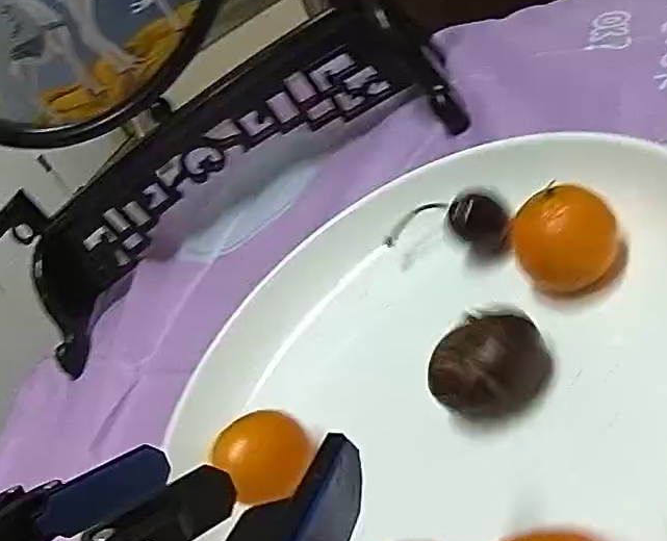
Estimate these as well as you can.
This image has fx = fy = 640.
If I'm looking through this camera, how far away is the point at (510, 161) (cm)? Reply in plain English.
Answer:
The camera sees the point at (510, 161) at a depth of 27.5 centimetres.
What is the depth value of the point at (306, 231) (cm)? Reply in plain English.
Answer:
In camera coordinates, the point at (306, 231) has a depth of 42.4 centimetres.
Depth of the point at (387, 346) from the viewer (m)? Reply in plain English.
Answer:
The distance between the lens and the point at (387, 346) is 0.278 metres.
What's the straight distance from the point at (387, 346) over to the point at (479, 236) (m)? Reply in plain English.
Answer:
From the point at (387, 346) to the point at (479, 236) it is 0.062 metres.
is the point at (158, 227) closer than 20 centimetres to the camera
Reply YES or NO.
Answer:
NO
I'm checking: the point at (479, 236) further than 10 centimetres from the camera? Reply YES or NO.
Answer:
YES
